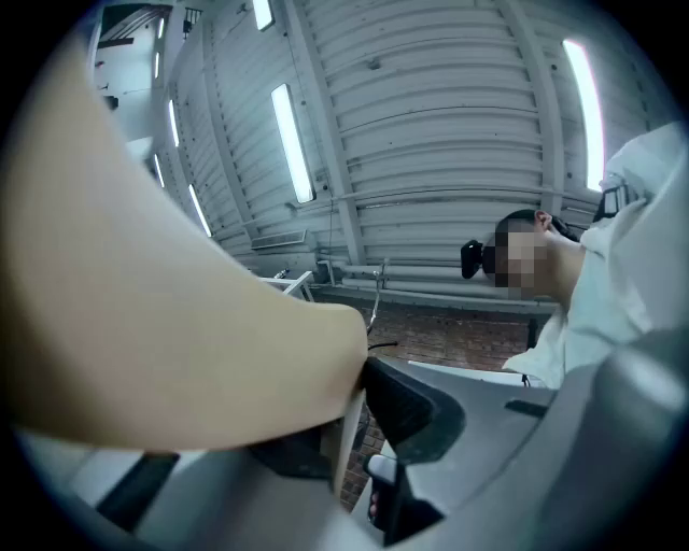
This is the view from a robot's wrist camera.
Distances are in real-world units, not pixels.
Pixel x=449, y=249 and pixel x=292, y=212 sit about 1.68 m from each other.
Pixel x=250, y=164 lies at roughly 1.91 m from the camera.
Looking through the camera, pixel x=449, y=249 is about 1.49 m away.
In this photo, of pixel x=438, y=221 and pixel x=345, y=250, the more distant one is pixel x=345, y=250.
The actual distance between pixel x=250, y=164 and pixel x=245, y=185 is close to 0.38 m.
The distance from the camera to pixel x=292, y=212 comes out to 1.60 m.
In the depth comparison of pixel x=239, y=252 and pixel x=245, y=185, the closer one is pixel x=245, y=185.
